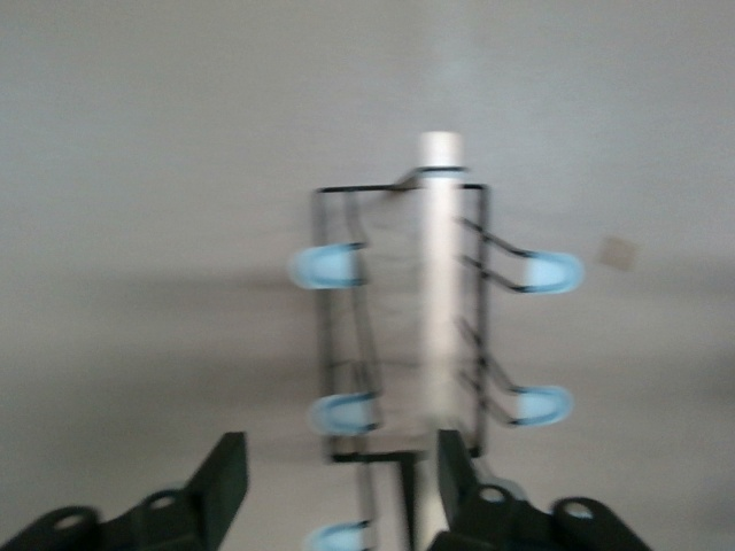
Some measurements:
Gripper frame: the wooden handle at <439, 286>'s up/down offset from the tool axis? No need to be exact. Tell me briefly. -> 0.06 meters up relative to the gripper axis.
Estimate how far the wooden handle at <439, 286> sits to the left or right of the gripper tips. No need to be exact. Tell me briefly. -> Roughly 0.04 meters to the right.
